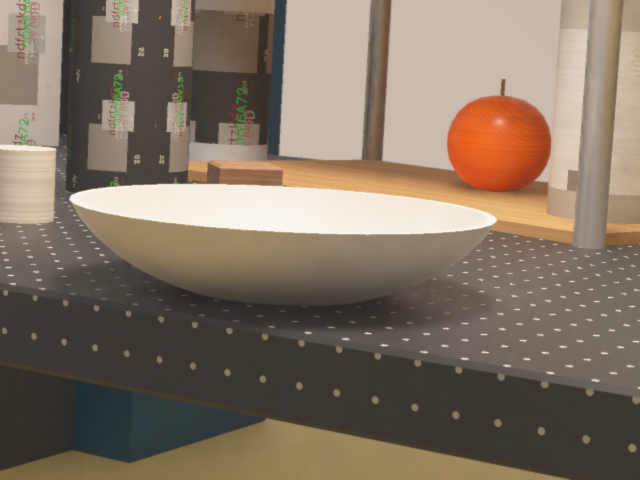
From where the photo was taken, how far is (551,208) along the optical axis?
2.823 feet

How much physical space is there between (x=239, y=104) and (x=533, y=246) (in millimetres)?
420

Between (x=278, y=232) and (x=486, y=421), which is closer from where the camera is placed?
(x=486, y=421)

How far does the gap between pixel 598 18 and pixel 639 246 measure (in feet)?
0.381

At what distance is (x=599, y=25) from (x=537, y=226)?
4.24 inches

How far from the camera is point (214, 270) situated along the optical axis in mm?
534

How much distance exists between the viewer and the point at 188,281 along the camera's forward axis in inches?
21.68

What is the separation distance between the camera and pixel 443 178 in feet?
3.493

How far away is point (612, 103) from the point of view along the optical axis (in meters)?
0.767

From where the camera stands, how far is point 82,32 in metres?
0.842

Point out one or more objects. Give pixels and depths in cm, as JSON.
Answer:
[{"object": "cylinder", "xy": [27, 184], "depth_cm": 75.2}]

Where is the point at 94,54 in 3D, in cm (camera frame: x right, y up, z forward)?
(-11.8, 9.7, 83.8)

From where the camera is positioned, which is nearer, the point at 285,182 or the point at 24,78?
the point at 285,182

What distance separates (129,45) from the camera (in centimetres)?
83.3

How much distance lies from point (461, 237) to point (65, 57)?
253.0cm

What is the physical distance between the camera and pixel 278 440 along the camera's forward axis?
130.51 inches

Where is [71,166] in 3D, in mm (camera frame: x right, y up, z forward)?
(-133, 39, 856)

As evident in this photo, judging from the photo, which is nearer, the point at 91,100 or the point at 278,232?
the point at 278,232
